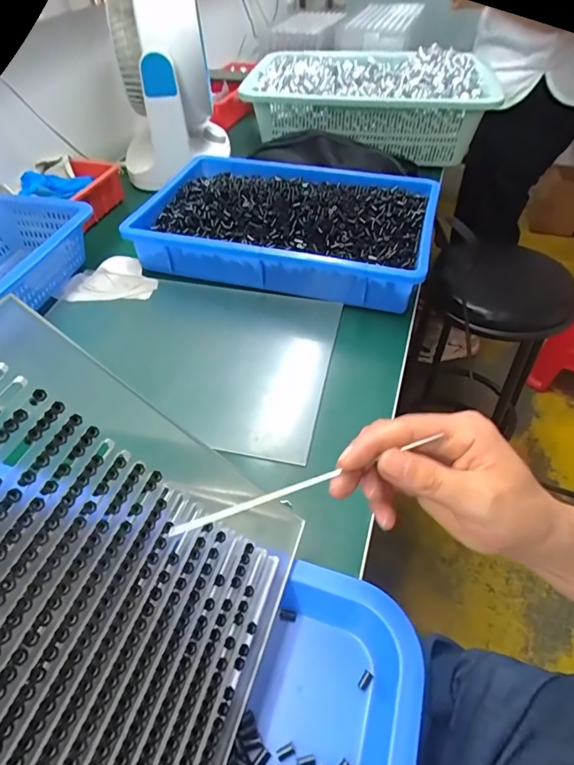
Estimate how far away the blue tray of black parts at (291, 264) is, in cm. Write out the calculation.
Edges: (121, 222), (429, 264)
Physical span ≈ 41.3 cm
Apparent span = √((429 − 121)² + (264 − 222)²) = 311 px
Focal length ≈ 450 px
Distance = focal length × physical span ÷ apparent span = 450 × 41.3 ÷ 311 = 59.8 cm
